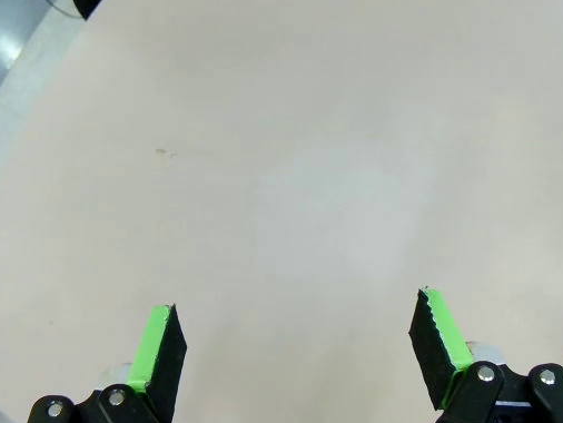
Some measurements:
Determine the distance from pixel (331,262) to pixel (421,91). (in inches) about 7.0 in
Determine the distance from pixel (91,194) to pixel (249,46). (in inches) about 8.2 in
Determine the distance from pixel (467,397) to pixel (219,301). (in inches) about 10.7 in
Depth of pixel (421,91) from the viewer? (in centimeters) about 35.1 cm
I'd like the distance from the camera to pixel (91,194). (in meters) about 0.356 m
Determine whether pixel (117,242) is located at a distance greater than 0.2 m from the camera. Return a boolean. true
